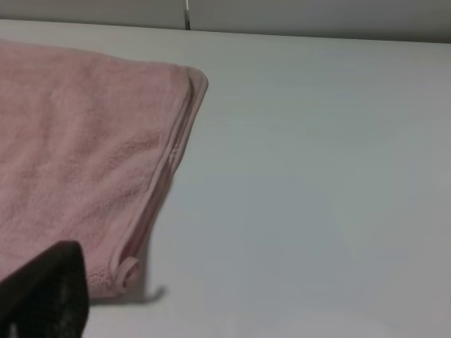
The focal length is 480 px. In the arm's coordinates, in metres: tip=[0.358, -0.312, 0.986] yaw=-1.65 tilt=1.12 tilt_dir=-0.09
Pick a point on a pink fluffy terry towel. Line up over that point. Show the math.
Pink fluffy terry towel: pixel (72, 155)
Going straight down, the gripper lands: below the picture
Error right in the picture ≈ -0.170 m
Error up in the picture ≈ 0.249 m
Picture right, in the arm's axes = (cos(yaw), sin(yaw)) = (cos(-1.65), sin(-1.65)) = (-0.079, -0.997)
Picture up, in the arm's axes = (-sin(yaw), cos(yaw)) = (0.997, -0.079)
Move = error right · picture right + error up · picture up = -0.170 · (-0.079, -0.997) + 0.249 · (0.997, -0.079) = (0.262, 0.150) m
Goal = tip + move = (0.358, -0.312) + (0.262, 0.150) = (0.620, -0.162) m
Distance to move = √(0.262² + 0.150²) = 0.302 m
Lined up to begin with (within 0.02 m)? 0.302 ≥ 0.02, so no
